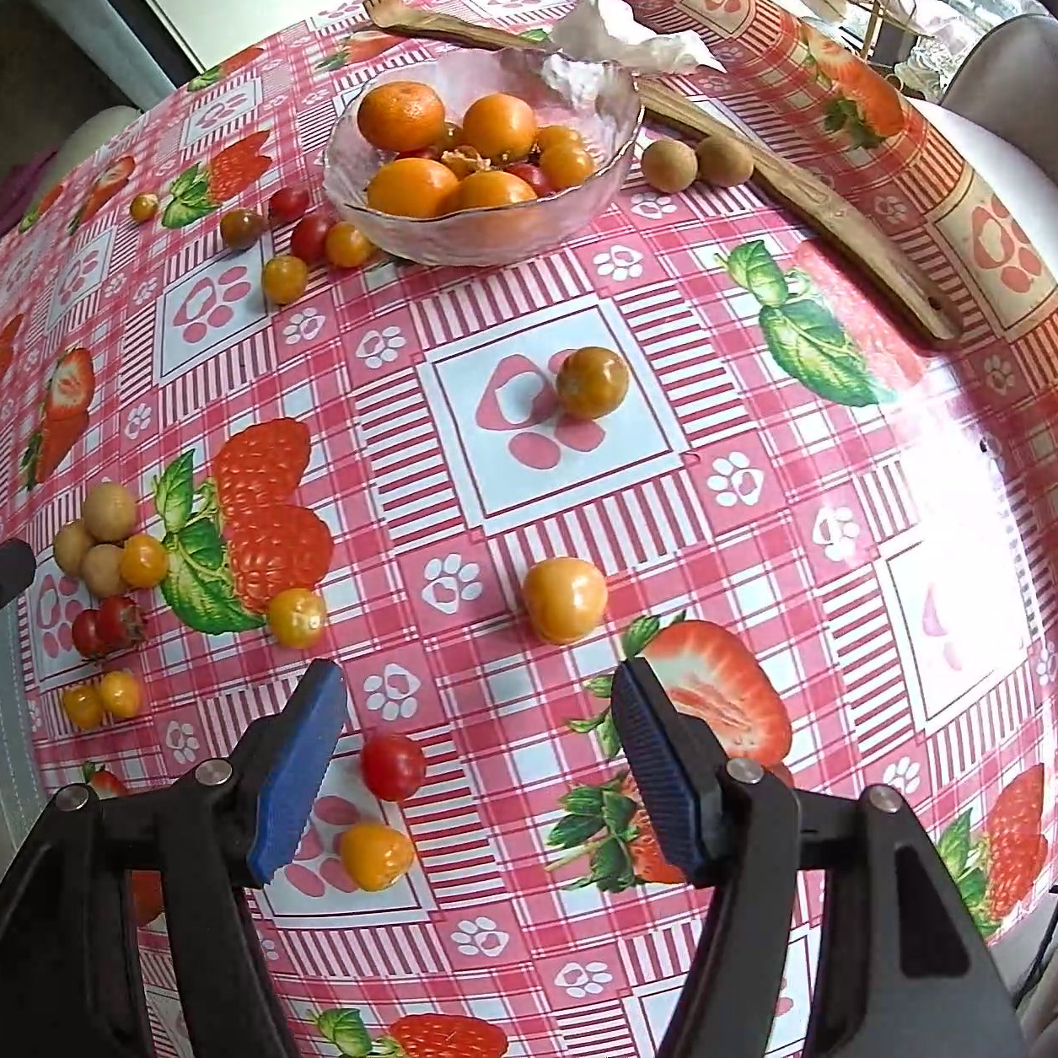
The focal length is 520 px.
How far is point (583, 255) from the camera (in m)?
0.179
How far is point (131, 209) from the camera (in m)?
0.238
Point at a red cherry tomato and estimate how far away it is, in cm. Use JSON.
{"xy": [394, 766], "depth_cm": 14.1}
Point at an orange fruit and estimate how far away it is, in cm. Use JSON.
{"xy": [565, 598], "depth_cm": 13.9}
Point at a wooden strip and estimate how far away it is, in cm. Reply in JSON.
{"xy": [852, 223], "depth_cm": 15.0}
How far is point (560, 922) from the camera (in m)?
0.137
